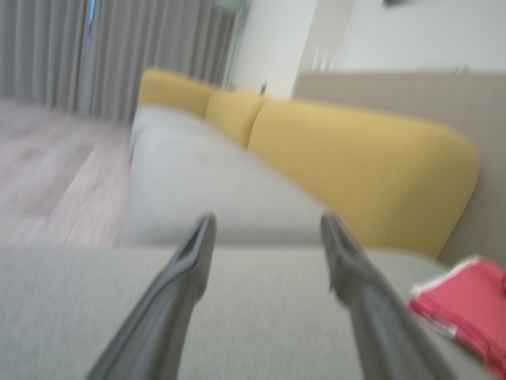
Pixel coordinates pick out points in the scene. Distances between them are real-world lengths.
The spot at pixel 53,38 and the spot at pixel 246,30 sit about 1.93 m from each other.
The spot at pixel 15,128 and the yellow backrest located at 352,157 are 2.26 m apart.
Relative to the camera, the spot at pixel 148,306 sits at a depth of 0.07 m.
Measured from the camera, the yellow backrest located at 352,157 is 0.85 m away.
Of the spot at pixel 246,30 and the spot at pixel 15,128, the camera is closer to the spot at pixel 15,128.
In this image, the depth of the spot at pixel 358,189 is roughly 0.80 m.
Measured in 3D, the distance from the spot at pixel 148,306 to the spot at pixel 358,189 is 0.81 m.
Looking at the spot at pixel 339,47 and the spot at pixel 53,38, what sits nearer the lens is the spot at pixel 339,47.
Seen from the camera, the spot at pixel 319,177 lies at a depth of 0.97 m.
